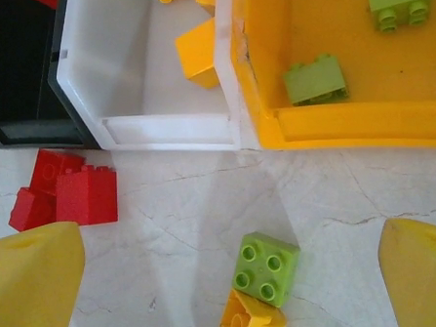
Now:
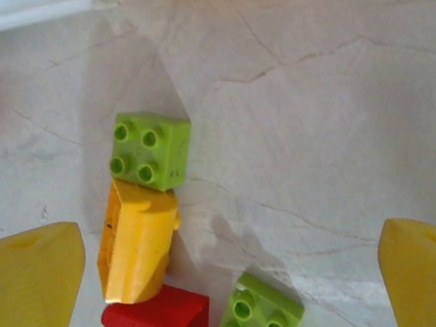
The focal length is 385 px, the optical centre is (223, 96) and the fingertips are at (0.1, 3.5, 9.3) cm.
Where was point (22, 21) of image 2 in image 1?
[172, 148]
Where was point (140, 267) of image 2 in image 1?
out of view
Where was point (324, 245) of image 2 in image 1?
out of view
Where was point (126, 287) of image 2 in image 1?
out of view
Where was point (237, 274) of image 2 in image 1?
out of view
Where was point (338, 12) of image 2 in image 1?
[433, 184]
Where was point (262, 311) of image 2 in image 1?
out of view
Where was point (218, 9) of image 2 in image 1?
[331, 161]
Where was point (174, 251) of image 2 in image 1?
out of view
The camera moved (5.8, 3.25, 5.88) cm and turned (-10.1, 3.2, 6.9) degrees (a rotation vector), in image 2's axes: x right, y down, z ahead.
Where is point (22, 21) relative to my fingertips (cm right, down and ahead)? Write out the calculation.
Same point in image 1: (172, 148)
Lens distortion: small
With the camera's turn undone = (172, 148) rotated by (10.1, -3.2, -6.9) degrees = (153, 87)
Disparity in x = 153 - 22 = 131 px
Pixels from centre = 153 - 223 = -70 px
Depth = (focal length × move right - pixels from centre × move ahead) / disparity = (385 × 5.8 - (-70) × 5.88) / 131 = (2233 - (-411.6)) / 131 = 2644.6 / 131 = 20.2 cm
Right of the camera = (x - centre x) × depth / focal length = (22 - 223) × 20.2 / 385 = -10.5 cm
Down from the camera = (y - centre y) × depth / focal length = (21 - 96) × 20.2 / 385 = -3.9 cm
Offset = (right, down, depth) - fingertips = (-10.5, -3.9, 20.2) - (0.1, 3.5, 9.3) = (-10.6, -7.4, 10.9) cm
Is that point where the fingertips would close? no
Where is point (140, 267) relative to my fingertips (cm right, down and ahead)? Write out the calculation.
Same point in image 1: out of view, so can't triangulate
Depth ≈ 16.9 cm
Right of the camera = (x - centre x) × depth / focal length = (140 - 223) × 16.9 / 385 = -3.6 cm
Down from the camera = (y - centre y) × depth / focal length = (267 - 96) × 16.9 / 385 = 7.5 cm
Offset = (right, down, depth) - fingertips = (-3.6, 7.5, 16.9) - (0.1, 3.5, 9.3) = (-3.7, 4.0, 7.6) cm
Is that point where the fingertips would close? no
